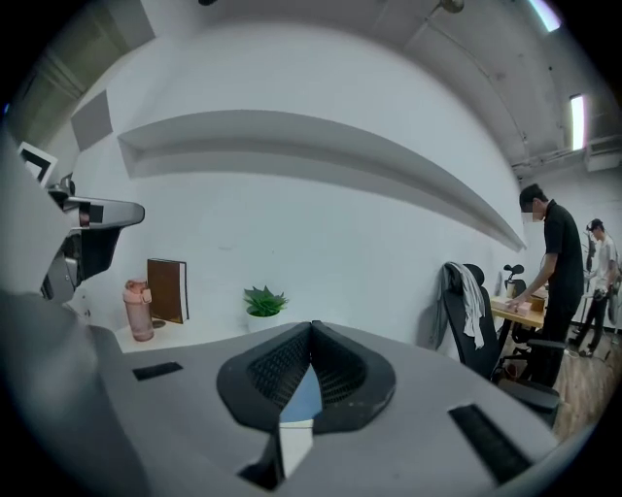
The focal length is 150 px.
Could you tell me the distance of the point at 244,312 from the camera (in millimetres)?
475

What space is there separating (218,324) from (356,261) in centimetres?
57.8

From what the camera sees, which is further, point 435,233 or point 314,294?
point 435,233

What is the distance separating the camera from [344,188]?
0.56 metres

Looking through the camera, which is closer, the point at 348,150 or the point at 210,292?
the point at 210,292

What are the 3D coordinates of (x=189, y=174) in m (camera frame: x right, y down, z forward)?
(-0.479, -0.290, 0.435)

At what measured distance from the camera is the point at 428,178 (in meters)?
0.59

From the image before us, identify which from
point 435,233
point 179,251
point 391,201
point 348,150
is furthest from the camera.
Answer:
point 435,233

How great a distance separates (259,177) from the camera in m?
0.49

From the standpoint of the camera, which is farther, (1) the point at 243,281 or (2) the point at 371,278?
(2) the point at 371,278

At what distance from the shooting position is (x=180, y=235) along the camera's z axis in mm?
432

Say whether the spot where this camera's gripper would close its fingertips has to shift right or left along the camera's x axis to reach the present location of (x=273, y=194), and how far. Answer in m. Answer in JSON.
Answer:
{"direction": "left", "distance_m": 0.132}

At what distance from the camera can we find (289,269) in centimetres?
51.1

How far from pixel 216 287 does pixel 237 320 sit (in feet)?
0.47

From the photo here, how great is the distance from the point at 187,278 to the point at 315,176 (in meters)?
0.62

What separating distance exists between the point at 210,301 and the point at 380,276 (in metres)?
0.67

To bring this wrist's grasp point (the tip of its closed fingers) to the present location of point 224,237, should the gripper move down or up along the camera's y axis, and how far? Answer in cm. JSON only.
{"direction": "up", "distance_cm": 9.3}

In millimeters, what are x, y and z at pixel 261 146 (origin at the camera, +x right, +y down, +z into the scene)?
(-197, -403, 490)

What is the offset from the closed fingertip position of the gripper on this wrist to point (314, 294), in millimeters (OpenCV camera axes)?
(15, 116, 419)

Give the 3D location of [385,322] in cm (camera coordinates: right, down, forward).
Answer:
(33.1, 33.7, 58.5)

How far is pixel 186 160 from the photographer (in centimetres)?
42.9

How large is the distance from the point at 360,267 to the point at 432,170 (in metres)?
0.58

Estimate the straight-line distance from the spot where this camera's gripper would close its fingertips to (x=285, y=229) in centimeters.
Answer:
43.0

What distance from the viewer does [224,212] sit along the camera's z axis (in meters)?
0.47

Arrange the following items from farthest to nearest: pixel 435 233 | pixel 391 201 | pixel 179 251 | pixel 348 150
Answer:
1. pixel 435 233
2. pixel 391 201
3. pixel 348 150
4. pixel 179 251

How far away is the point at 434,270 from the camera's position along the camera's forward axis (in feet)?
2.15

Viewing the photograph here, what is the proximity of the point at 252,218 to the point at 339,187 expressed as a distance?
0.35m
